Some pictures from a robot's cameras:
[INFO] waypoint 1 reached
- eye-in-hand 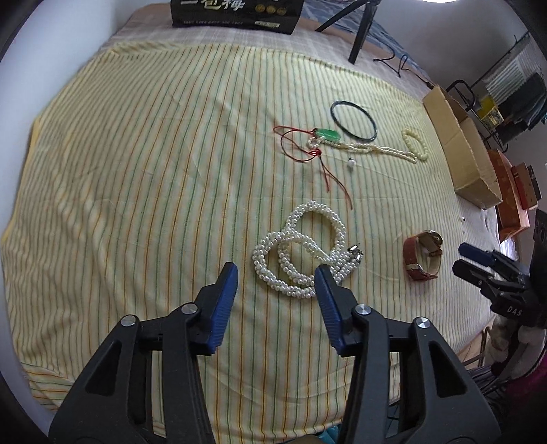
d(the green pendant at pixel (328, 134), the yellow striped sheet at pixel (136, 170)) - 7.5 in
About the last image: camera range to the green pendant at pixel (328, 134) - 8.3 in
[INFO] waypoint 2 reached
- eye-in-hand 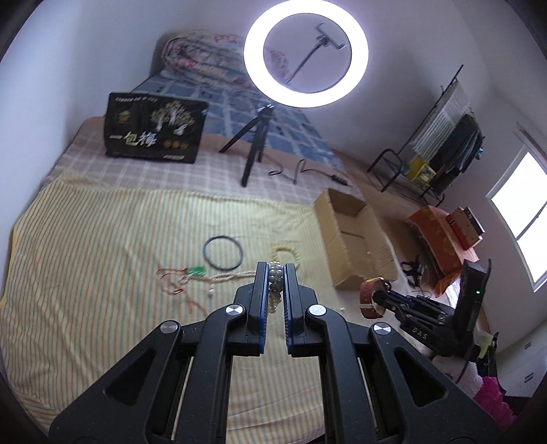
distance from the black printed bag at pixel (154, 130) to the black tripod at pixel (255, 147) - 9.5 in
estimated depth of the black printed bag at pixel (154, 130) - 14.8 in
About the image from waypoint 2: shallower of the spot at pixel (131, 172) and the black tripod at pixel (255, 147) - the spot at pixel (131, 172)
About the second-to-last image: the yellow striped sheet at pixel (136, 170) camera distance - 5.7 in
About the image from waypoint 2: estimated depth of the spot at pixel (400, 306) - 8.5 in
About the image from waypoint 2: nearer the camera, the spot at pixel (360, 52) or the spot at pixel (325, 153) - the spot at pixel (360, 52)
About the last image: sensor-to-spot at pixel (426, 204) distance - 102.4 in
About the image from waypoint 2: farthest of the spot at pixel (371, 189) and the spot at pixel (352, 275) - the spot at pixel (371, 189)
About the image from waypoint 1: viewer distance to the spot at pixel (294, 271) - 6.1 in
